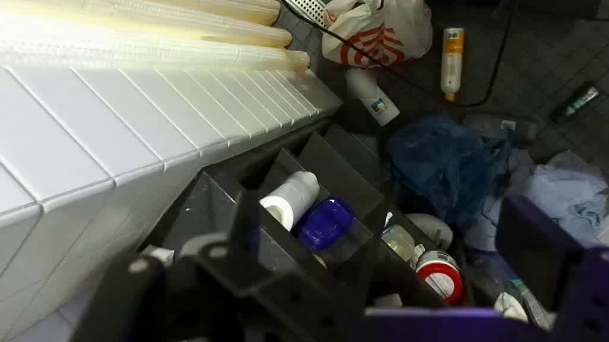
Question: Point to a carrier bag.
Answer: (376, 26)

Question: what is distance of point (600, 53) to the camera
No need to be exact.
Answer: 1141 millimetres.

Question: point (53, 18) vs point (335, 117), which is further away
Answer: Point (335, 117).

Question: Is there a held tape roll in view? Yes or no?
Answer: No.

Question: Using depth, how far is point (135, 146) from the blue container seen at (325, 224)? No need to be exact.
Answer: 448 millimetres.

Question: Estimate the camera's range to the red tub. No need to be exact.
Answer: 959 millimetres.

